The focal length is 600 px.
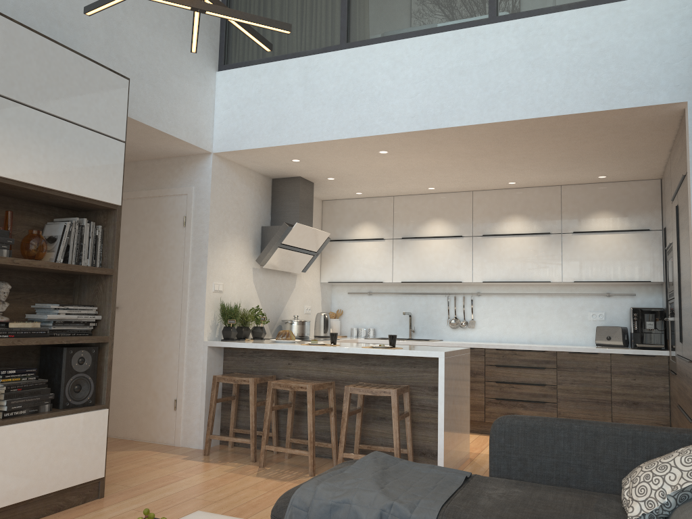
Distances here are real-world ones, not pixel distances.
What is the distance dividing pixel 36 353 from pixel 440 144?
10.1 feet

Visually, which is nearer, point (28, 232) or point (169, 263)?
point (28, 232)

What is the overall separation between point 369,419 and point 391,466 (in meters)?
1.96

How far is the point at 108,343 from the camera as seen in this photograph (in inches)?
138

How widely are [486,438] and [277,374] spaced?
2065 millimetres

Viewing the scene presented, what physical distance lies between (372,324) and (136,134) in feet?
11.2

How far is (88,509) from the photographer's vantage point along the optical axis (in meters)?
3.22

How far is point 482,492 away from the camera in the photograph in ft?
7.38

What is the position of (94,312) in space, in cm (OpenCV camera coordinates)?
(-147, 31, 351)

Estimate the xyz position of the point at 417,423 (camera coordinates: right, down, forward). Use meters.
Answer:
(0.51, 1.17, 4.28)

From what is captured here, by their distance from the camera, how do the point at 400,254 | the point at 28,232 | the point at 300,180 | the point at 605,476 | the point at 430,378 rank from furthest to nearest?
1. the point at 400,254
2. the point at 300,180
3. the point at 430,378
4. the point at 28,232
5. the point at 605,476

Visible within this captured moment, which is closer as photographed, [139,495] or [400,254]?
[139,495]

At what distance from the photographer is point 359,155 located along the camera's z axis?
4936 millimetres

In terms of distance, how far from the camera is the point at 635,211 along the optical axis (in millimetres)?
5543

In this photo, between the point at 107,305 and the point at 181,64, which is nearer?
the point at 107,305

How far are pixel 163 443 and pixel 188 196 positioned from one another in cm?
204

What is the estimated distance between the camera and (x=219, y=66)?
5068mm

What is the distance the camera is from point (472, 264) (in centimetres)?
612

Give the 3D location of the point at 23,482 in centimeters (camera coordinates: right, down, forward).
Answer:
(-159, 110, 295)

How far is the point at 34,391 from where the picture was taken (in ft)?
10.2

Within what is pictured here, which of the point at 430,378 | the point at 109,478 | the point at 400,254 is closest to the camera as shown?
the point at 109,478

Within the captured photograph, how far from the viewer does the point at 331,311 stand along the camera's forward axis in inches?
277

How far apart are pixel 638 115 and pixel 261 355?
127 inches
